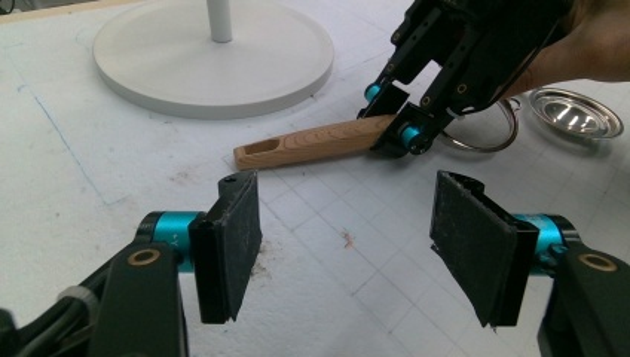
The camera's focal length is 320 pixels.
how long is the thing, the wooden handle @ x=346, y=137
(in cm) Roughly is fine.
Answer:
10 cm
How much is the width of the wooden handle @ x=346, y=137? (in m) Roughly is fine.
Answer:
0.02 m
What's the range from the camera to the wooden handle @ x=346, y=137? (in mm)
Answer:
210 mm
